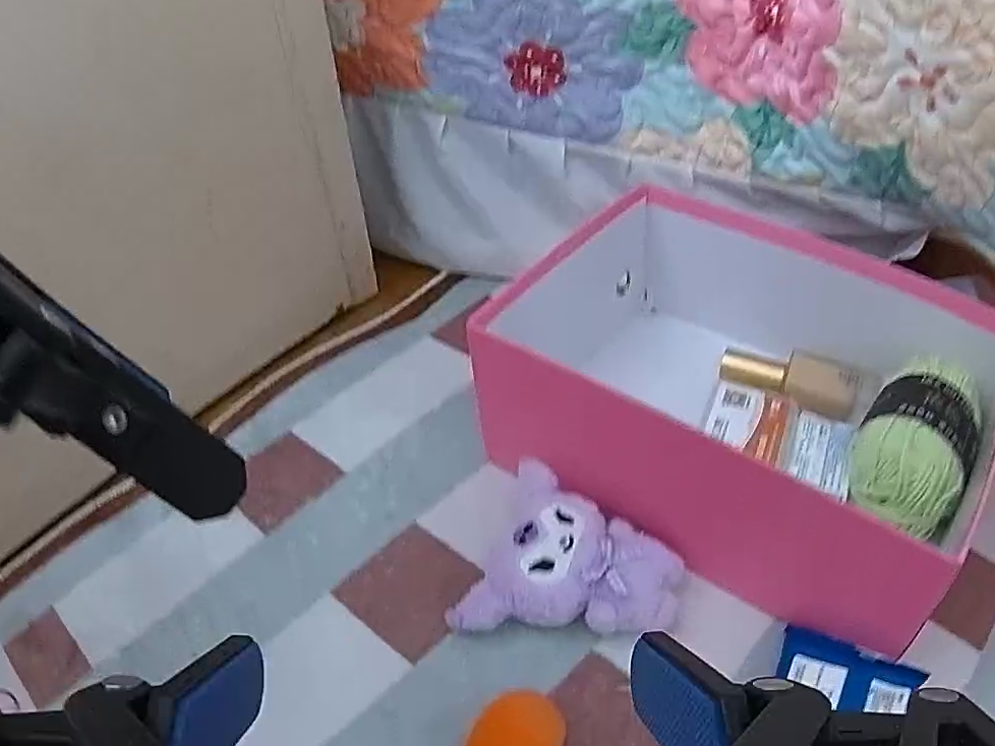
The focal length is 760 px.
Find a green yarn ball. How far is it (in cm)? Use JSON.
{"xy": [910, 455], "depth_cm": 36.0}
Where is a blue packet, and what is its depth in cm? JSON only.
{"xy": [849, 678], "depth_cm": 33.7}
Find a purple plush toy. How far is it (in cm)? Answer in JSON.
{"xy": [574, 560], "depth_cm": 38.8}
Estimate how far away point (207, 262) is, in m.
0.50
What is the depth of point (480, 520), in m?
0.46
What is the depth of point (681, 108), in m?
0.50
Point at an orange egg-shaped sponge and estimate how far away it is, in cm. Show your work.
Position in the image: (513, 735)
Edge pixels: (465, 737), (567, 737)
Apparent span = 567 - 465 = 102 px
True span ≈ 4.7 cm
Distance from the camera = focal length * true span / apparent span = 760 * 4.7 / 102 = 35.0 cm
